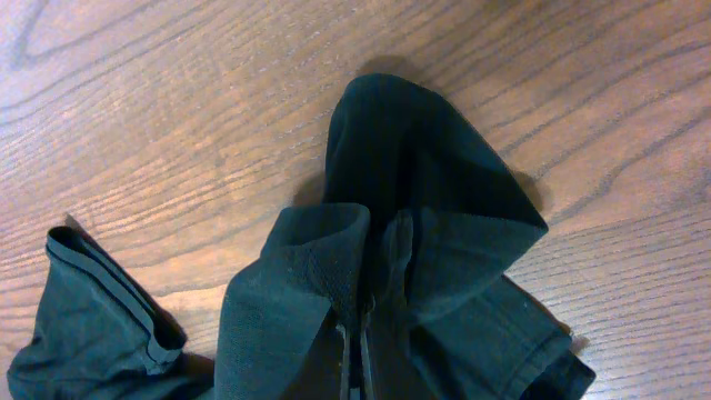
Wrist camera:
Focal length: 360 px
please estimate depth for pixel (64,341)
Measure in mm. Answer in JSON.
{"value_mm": 318}
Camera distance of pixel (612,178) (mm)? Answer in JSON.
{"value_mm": 173}
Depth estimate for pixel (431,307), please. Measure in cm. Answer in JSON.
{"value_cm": 19.3}
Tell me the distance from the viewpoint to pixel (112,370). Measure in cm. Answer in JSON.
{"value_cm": 29.7}
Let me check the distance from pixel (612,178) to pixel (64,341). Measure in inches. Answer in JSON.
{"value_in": 17.0}
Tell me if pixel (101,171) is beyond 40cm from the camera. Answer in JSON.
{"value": false}
